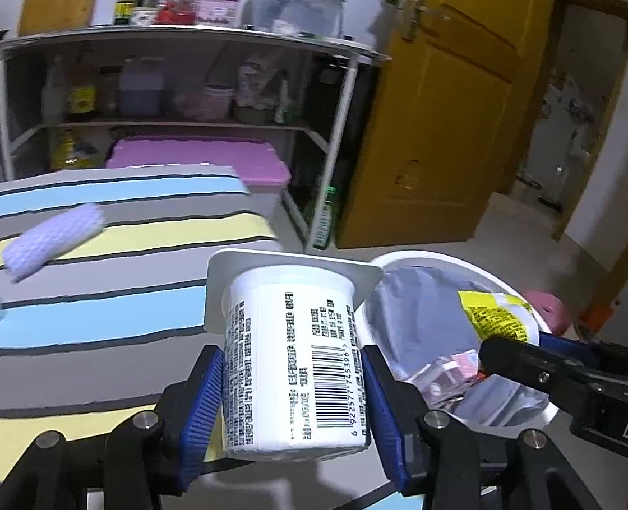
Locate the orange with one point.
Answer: This photo doesn't show any orange.
Depth ordering question: the yogurt cup in front of the point at 356,24 relative to the camera? Reply YES or NO.
Answer: YES
Determine the distance from the point at 303,116 to the point at 338,241. I need it in centimeters.
Answer: 46.8 centimeters
